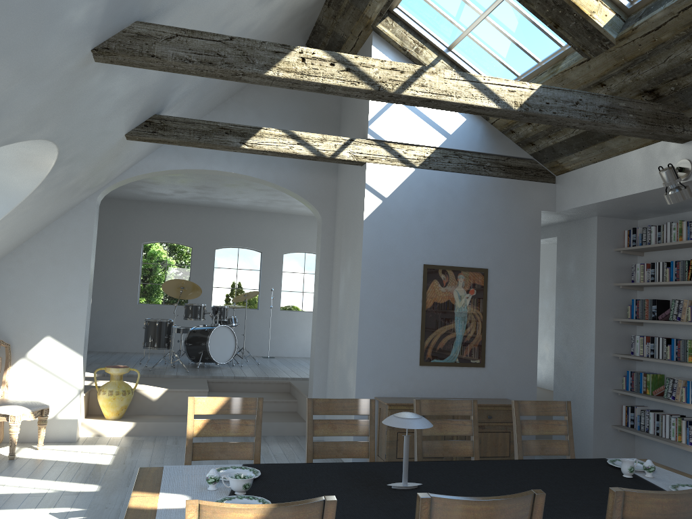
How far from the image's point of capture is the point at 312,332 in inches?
291

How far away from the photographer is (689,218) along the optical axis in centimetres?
622

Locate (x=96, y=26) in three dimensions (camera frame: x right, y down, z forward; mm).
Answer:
(-1446, -1352, 3471)

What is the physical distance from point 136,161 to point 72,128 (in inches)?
84.6

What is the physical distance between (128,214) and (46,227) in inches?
206

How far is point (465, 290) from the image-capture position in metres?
6.34

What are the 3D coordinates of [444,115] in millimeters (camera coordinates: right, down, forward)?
(1052, -1543, 6410)

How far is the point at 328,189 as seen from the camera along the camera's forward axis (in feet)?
24.1

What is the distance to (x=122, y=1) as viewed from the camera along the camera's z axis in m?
3.43

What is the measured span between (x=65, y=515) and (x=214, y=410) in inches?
63.6

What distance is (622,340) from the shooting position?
6.79 m

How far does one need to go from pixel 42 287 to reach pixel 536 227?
5.42m

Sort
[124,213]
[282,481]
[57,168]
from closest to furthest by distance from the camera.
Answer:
1. [282,481]
2. [57,168]
3. [124,213]

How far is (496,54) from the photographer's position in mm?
5948

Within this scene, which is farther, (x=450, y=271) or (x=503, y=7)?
(x=450, y=271)

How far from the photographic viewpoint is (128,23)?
3.72 m

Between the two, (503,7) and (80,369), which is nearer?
(503,7)

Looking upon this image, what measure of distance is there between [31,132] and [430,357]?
4127 mm

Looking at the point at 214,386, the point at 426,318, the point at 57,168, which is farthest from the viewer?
the point at 214,386

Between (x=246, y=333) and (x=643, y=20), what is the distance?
9.41 metres

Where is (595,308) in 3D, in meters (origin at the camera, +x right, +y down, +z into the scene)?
(2.80, 0.55, 6.73)

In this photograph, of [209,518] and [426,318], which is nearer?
[209,518]

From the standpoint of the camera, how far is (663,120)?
4723mm
